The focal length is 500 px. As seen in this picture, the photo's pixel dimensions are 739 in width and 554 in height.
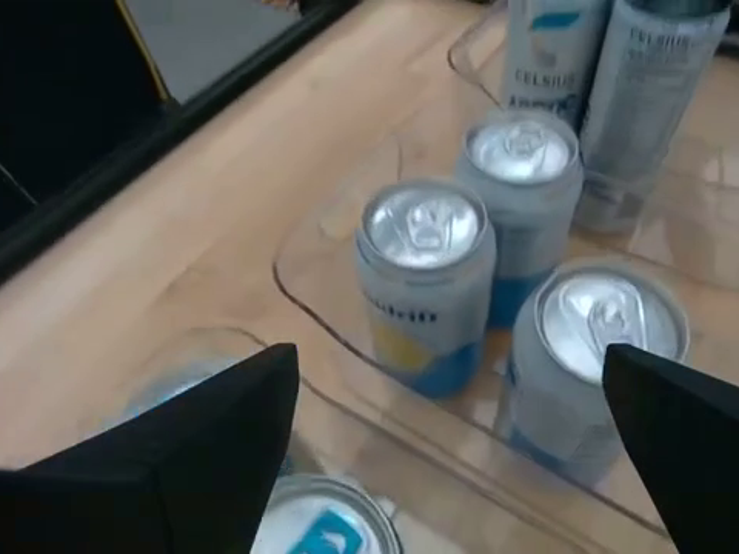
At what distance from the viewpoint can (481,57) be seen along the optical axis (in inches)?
20.03

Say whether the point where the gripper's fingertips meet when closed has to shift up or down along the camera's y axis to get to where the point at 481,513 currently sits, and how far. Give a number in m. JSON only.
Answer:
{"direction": "down", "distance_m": 0.103}

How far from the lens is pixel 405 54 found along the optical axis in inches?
20.85

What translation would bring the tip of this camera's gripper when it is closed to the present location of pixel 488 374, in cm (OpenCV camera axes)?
(5.3, 3.9, 18.9)

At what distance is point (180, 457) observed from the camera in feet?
0.208

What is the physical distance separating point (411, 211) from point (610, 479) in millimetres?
178

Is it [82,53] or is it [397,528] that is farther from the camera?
[82,53]

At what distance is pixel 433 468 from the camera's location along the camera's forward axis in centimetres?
27.0

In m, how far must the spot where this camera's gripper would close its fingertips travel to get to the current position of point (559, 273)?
0.102

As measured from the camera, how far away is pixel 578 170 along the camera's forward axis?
236mm

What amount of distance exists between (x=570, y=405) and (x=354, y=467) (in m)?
0.142

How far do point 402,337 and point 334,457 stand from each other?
92 mm

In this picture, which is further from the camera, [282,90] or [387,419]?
[282,90]

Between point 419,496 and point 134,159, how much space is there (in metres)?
0.364

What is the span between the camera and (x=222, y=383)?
85 millimetres

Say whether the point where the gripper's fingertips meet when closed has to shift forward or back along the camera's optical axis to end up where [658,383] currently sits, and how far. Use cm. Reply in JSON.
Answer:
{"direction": "back", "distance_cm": 2.3}

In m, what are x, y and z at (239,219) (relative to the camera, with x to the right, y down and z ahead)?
(-0.102, -0.046, 0.406)

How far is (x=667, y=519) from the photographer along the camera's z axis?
0.280 feet

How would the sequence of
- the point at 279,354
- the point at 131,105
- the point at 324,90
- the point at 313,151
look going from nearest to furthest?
the point at 279,354
the point at 313,151
the point at 324,90
the point at 131,105

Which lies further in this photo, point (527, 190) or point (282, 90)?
point (282, 90)

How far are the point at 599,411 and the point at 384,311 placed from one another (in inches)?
3.87

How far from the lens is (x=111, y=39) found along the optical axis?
4.623 feet

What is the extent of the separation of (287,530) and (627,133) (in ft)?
0.917

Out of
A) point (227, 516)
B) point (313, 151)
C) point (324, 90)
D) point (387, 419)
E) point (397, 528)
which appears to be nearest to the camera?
point (227, 516)

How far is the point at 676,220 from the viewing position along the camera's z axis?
0.349 meters

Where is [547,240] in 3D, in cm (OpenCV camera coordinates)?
(9.0, -1.8, 24.6)

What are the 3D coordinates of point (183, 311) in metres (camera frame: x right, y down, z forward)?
(-0.127, 0.024, 0.356)
